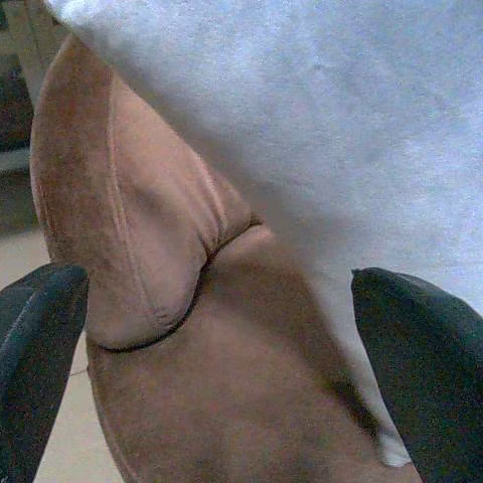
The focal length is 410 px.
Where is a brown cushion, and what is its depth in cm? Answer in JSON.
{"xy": [132, 206], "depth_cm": 38.4}
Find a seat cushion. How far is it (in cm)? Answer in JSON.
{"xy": [239, 397], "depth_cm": 41.4}
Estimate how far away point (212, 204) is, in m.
0.527
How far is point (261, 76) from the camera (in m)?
0.154
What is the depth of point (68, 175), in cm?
36.6
